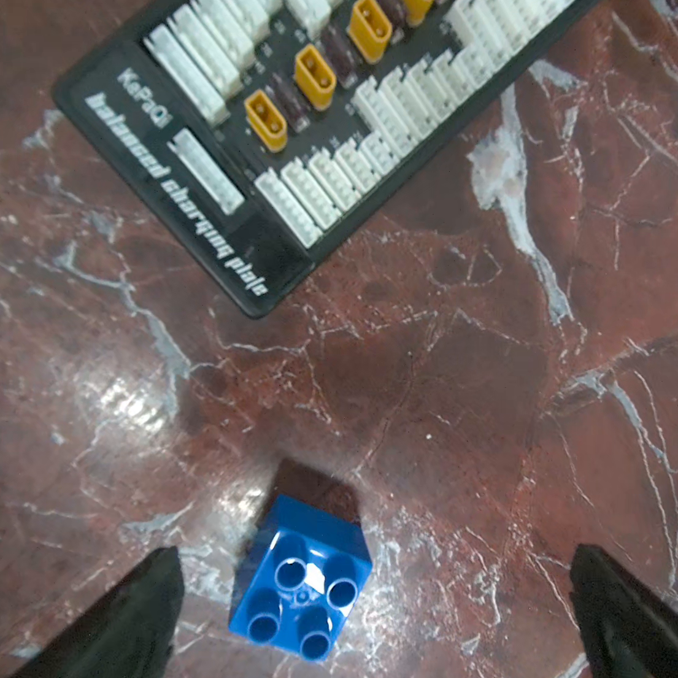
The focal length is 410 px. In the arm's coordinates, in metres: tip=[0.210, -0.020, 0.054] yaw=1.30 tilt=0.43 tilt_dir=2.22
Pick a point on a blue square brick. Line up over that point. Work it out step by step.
Blue square brick: at (304, 570)
Going straight down, the gripper lands at: (338, 475)
Gap right in the picture ≈ -0.014 m
Gap up in the picture ≈ -0.014 m
Picture right, in the arm's axes = (cos(yaw), sin(yaw)) = (cos(1.30), sin(1.30)) = (0.267, 0.964)
Picture up, in the arm's axes = (-sin(yaw), cos(yaw)) = (-0.964, 0.267)
Move = gap right × picture right + gap up × picture up = -0.014 × (0.267, 0.964) + (-0.014) × (-0.964, 0.267) = (0.010, -0.017) m
New position = tip + move = (0.210, -0.020) + (0.010, -0.017) = (0.220, -0.037) m
Distance to move = √(0.010² + (-0.017)²) = 0.01972 m
Already lined up (within 0.02 m)? 0.01972 < 0.02, so yes
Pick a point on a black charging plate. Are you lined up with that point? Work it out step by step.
Black charging plate: at (263, 253)
Going straight down, the gripper lands at: (338, 475)
Gap right in the picture ≈ -0.022 m
Gap up in the picture ≈ 0.067 m
Picture right, in the arm's axes = (cos(yaw), sin(yaw)) = (cos(1.30), sin(1.30)) = (0.267, 0.964)
Picture up, in the arm's axes = (-sin(yaw), cos(yaw)) = (-0.964, 0.267)
Move = gap right × picture right + gap up × picture up = -0.022 × (0.267, 0.964) + 0.067 × (-0.964, 0.267) = (-0.070, -0.003) m
New position = tip + move = (0.210, -0.020) + (-0.070, -0.003) = (0.140, -0.023) m
Distance to move = √((-0.070)² + (-0.003)²) = 0.070 m
Lined up (within 0.02 m)? 0.070 ≥ 0.02, so no
